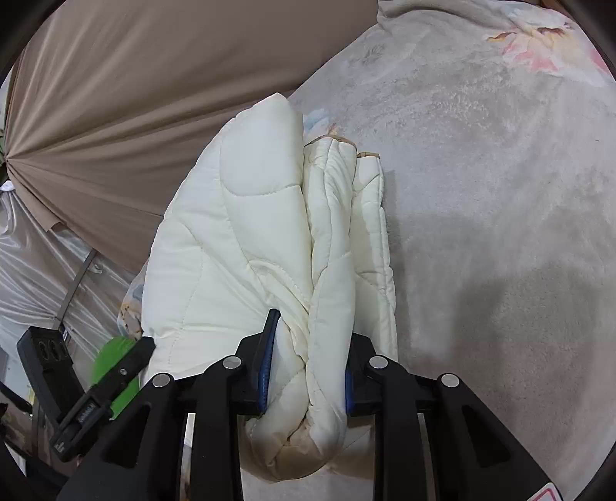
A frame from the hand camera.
[request] Report the depth value at the surface at (347,280).
[reply] Approximately 4.3 inches.
[request] Report the depth value at the surface at (323,377).
[reply] Approximately 3.2 inches.
[request] Report the depth value at the surface at (296,96).
[reply] Approximately 18.2 inches.
[request] Report the depth value at the surface at (365,195).
[reply] Approximately 6.0 inches.
[request] Report the depth value at the surface at (299,362).
[reply] Approximately 3.7 inches.
[request] Report the depth value at the surface at (257,57).
[reply] Approximately 15.6 inches.
